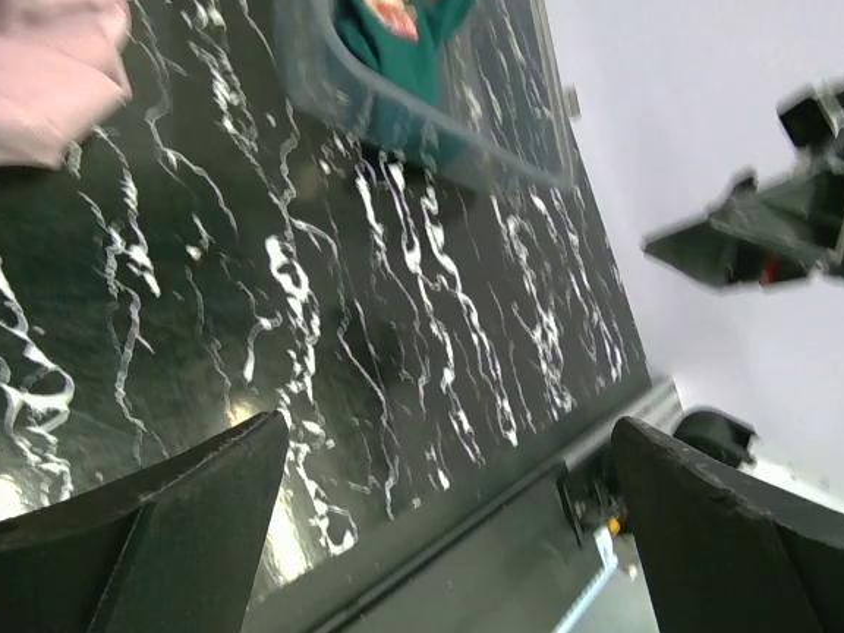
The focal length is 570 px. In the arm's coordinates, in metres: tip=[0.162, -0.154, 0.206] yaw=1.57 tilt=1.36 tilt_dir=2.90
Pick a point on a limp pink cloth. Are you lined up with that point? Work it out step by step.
Limp pink cloth: at (54, 75)
Where the gripper would land if lowered vertically: (134, 486)
Offset right in the image ≈ -0.085 m
Offset up in the image ≈ 0.163 m
Image right, in the arm's axes = (cos(yaw), sin(yaw)) = (cos(1.57), sin(1.57)) = (0.001, 1.000)
Image up, in the arm's axes = (-sin(yaw), cos(yaw)) = (-1.000, 0.001)
Move = offset right · image right + offset up · image up = -0.085 · (0.001, 1.000) + 0.163 · (-1.000, 0.001) = (-0.163, -0.085) m
New position = tip + move = (0.162, -0.154) + (-0.163, -0.085) = (-0.001, -0.239) m
Distance to move = √((-0.163)² + (-0.085)²) = 0.184 m
Lined up (within 0.02 m)? 0.184 ≥ 0.02, so no
